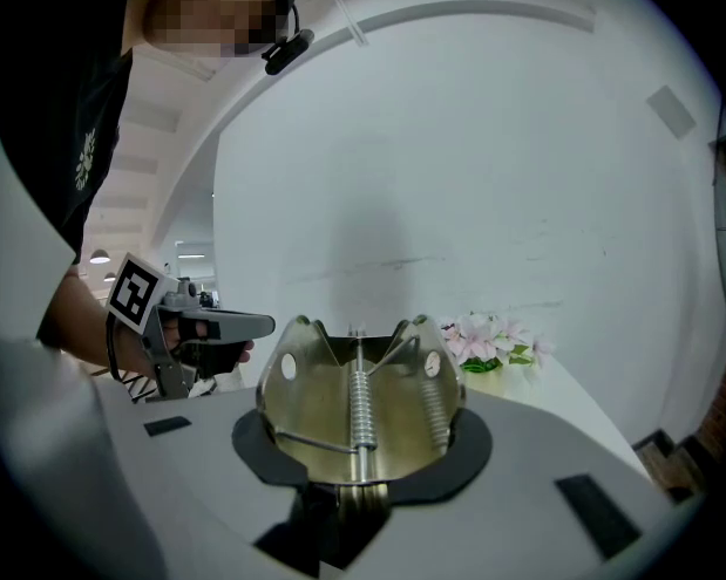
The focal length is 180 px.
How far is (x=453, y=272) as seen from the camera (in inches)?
15.79

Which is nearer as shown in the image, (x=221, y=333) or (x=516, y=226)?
(x=221, y=333)

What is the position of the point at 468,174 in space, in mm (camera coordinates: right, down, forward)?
(259, -283, 347)

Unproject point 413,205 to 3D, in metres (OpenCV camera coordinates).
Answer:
(0.128, -0.215, 0.414)

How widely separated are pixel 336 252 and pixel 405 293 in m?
0.24

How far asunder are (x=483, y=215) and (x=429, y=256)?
166 millimetres

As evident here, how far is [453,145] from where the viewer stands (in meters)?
0.35

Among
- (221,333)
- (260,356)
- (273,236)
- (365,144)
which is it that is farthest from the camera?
(260,356)

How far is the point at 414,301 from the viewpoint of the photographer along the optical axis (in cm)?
44.9

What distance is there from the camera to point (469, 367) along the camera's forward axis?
269 millimetres

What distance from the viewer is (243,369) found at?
0.85 m

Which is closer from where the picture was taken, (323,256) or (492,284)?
(492,284)

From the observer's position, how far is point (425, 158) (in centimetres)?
38.0

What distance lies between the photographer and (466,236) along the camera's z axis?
37.6 cm

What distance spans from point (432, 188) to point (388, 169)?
5.16 inches

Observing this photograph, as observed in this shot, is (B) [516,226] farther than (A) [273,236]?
No

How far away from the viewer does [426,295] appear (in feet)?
1.43

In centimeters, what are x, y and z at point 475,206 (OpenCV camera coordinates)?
(26.9, -19.8, 35.6)

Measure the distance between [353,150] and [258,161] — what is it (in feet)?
1.60

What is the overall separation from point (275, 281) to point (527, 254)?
795 mm

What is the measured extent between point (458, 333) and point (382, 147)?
510 mm

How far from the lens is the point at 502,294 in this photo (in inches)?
14.13

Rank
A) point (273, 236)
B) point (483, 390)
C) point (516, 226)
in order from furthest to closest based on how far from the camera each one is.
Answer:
1. point (273, 236)
2. point (516, 226)
3. point (483, 390)
